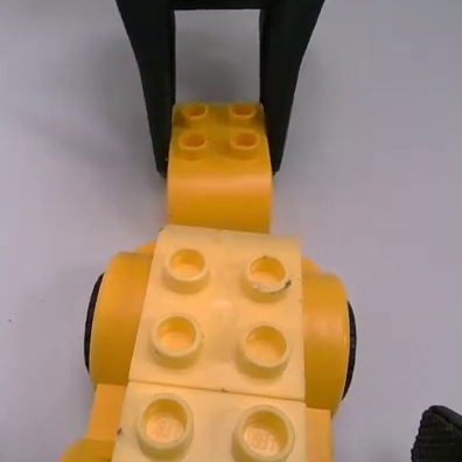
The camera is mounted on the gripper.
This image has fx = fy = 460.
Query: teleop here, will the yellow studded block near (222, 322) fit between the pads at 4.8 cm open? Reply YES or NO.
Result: YES
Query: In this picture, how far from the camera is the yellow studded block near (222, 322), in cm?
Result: 8.7 cm
